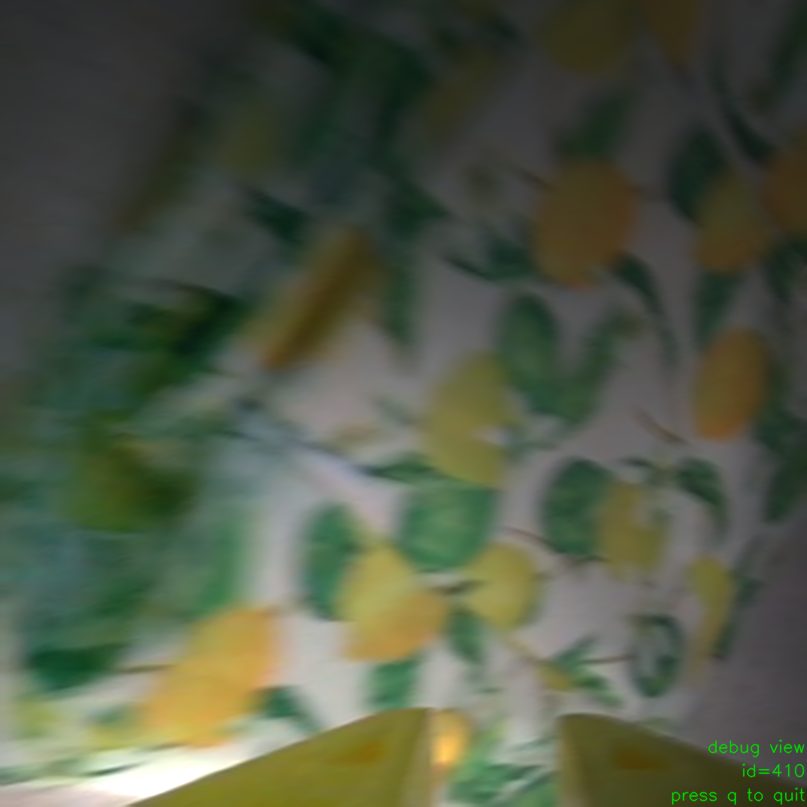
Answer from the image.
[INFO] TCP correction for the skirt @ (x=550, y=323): 10 millimetres to the right, 24 millimetres up
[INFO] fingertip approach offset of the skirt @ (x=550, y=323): 78 millimetres
